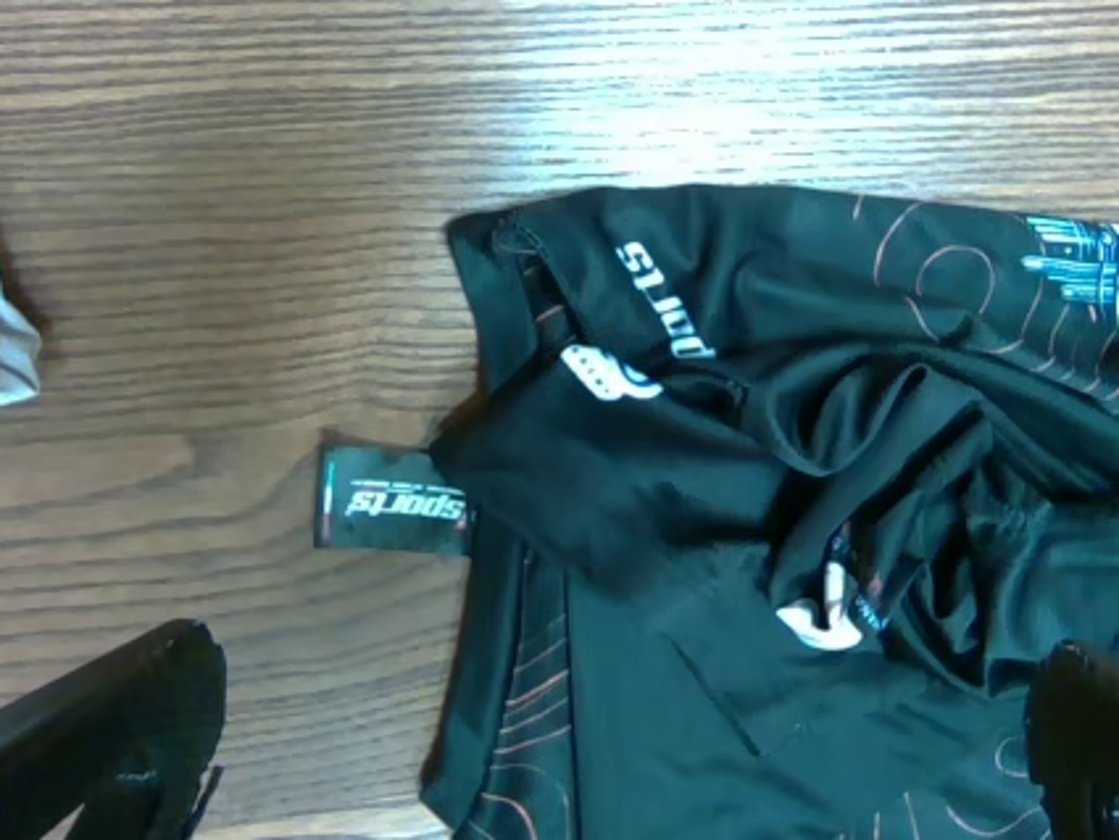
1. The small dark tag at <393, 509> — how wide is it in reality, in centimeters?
2.9
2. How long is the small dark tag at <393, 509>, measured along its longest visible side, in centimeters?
4.1
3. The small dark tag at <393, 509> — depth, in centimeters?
24.6
